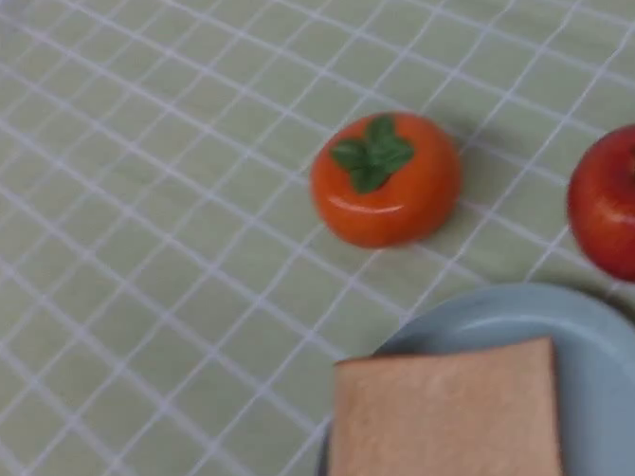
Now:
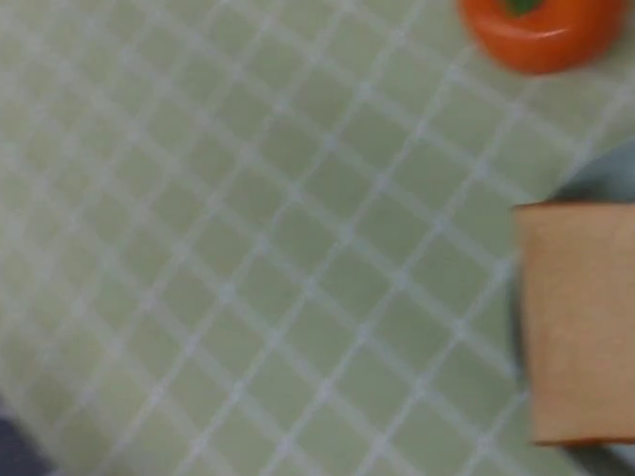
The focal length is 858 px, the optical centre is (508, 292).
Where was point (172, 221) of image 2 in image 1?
out of view
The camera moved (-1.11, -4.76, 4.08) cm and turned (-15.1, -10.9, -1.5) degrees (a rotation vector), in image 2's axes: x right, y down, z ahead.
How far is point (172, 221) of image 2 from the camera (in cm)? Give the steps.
In image 1: out of view, so can't triangulate
Depth ≈ 58.6 cm
